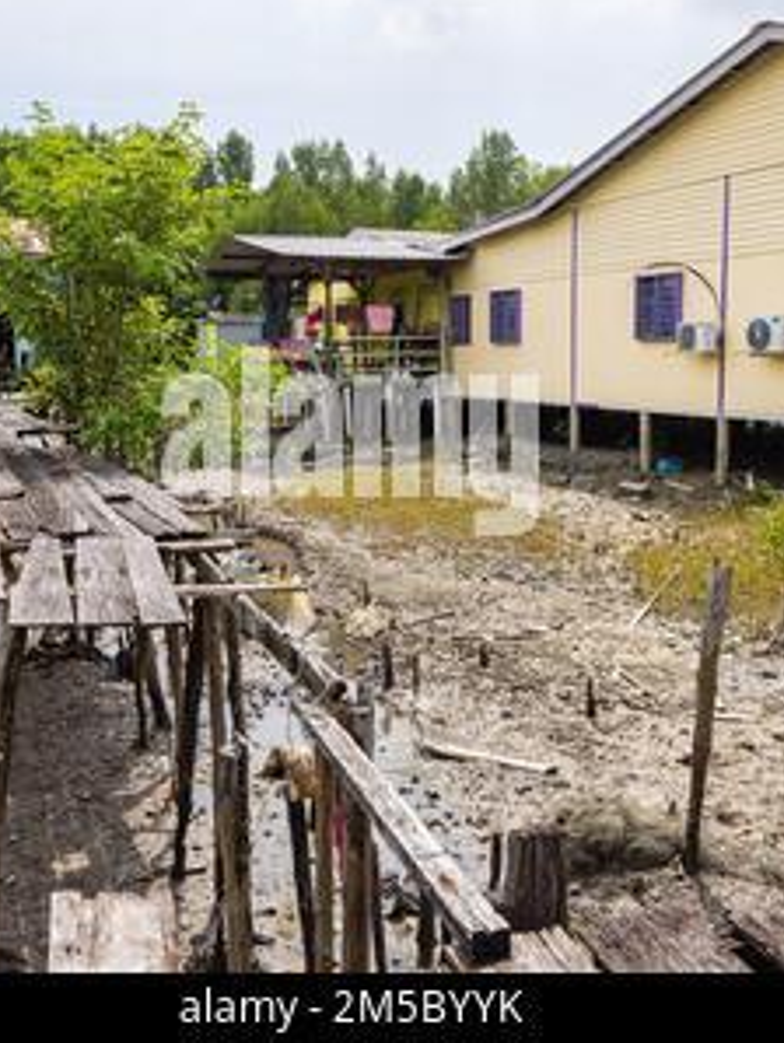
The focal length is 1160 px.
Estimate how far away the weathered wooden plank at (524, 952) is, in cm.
275.8
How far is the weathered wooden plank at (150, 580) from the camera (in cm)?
489.5
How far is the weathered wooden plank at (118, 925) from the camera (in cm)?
313.3
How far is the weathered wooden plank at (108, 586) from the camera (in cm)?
494.1
